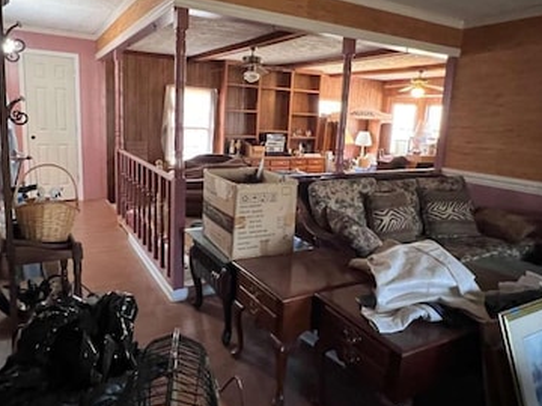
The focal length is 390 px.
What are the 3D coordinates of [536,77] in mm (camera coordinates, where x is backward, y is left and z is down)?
(-3316, -2259, -1082)

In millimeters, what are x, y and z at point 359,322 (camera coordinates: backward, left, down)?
(-1614, -356, 482)

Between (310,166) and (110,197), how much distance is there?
3412mm

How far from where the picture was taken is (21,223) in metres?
2.10

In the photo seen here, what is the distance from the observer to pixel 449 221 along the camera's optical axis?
3153mm

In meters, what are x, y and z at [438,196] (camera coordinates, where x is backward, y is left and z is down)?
(-3.26, -1.39, -0.07)

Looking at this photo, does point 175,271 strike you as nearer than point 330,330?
No

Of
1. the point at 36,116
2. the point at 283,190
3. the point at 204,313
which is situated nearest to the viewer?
the point at 283,190

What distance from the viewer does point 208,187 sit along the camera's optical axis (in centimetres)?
252

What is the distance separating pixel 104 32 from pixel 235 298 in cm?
414

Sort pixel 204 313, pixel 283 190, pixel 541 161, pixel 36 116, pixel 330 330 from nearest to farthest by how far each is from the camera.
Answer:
pixel 330 330, pixel 283 190, pixel 204 313, pixel 541 161, pixel 36 116

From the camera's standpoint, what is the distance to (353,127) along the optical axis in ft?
26.6

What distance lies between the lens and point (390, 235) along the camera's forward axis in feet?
9.59

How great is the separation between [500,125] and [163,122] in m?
4.81

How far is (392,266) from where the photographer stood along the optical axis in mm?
1741

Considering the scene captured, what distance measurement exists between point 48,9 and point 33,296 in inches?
129

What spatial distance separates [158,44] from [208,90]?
144 cm

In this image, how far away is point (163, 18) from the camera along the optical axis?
2.75m

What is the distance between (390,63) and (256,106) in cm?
244

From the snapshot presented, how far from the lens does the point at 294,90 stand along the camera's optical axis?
7264 mm

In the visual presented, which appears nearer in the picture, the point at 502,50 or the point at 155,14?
the point at 155,14

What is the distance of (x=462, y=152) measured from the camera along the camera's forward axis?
12.9 ft

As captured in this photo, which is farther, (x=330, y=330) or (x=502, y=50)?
(x=502, y=50)
